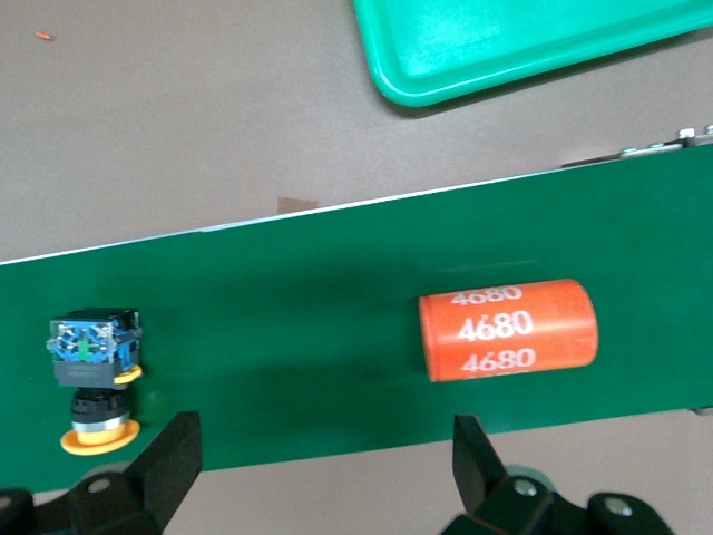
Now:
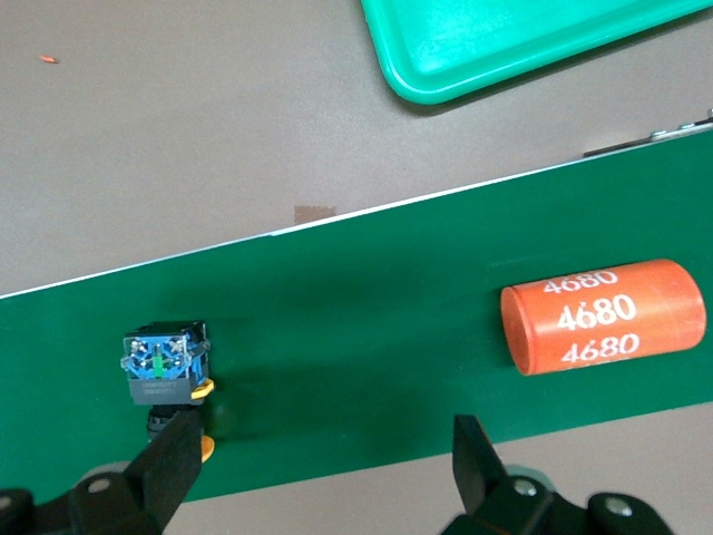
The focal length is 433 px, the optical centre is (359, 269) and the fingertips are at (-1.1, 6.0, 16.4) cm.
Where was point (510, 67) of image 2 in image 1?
[494, 76]
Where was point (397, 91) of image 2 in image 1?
[382, 92]
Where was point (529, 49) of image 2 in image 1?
[515, 60]
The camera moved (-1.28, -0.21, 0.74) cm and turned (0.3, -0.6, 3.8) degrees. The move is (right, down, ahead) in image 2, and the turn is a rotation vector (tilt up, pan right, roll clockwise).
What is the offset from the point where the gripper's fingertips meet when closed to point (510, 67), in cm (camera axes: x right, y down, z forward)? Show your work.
Match in image 1: (494, 76)
Lens distortion: small
Without the rotation = (494, 76) rotated by (-0.3, 0.6, -3.8) degrees = (486, 69)
Parallax in x = 486 - 510 = -24 px
Pixels from centre = 486 - 359 = 127 px
Depth = (focal length × move right - pixels from centre × move ahead) / parallax = (433 × (-1.28) - 127 × 0.74) / (-24) = (-554.24 - 93.98) / (-24) = -648.22 / (-24) = 27.0 cm
Right of the camera ≈ 9.6 cm
Down from the camera ≈ -12.7 cm
Offset = (right, down, depth) - fingertips = (9.6, -12.7, 27.0) - (-1.1, 6.0, 16.4) = (10.7, -18.7, 10.6) cm
Would closing now pinch that exact spot? no
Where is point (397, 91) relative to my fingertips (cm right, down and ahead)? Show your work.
Match in image 1: (382, 92)
Lens distortion: small
Without the rotation = (382, 92) rotated by (-0.3, 0.6, -3.8) degrees = (375, 93)
Parallax in x = 375 - 397 = -22 px
Pixels from centre = 375 - 359 = 16 px
Depth = (focal length × move right - pixels from centre × move ahead) / parallax = (433 × (-1.28) - 16 × 0.74) / (-22) = (-554.24 - 11.84) / (-22) = -566.08 / (-22) = 25.7 cm
Right of the camera = (x - centre x) × depth / focal length = (397 - 359) × 25.7 / 433 = 2.3 cm
Down from the camera = (y - centre y) × depth / focal length = (91 - 269) × 25.7 / 433 = -10.6 cm
Offset = (right, down, depth) - fingertips = (2.3, -10.6, 25.7) - (-1.1, 6.0, 16.4) = (3.4, -16.6, 9.3) cm
Would closing now pinch that exact spot? no
